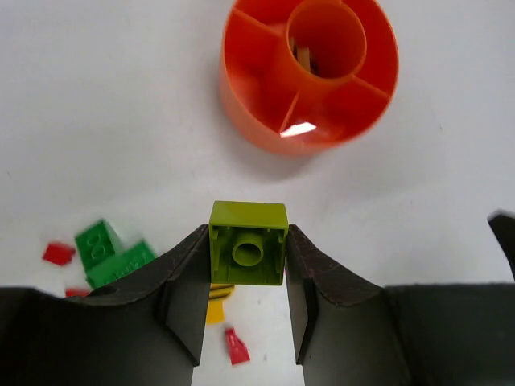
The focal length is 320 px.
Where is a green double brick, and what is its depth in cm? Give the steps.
Location: (247, 231)
Opposite edges: (246, 283), (249, 203)
Size in the image = √((249 − 246)² + (283 − 203)²) = 80 px
Real size ≈ 3.8 cm
Distance from the camera = focal length × real size ÷ size in the image = 320 × 3.8 ÷ 80 = 15.2 cm
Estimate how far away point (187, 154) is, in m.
0.322
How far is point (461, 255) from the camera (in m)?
0.380
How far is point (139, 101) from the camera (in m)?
0.314
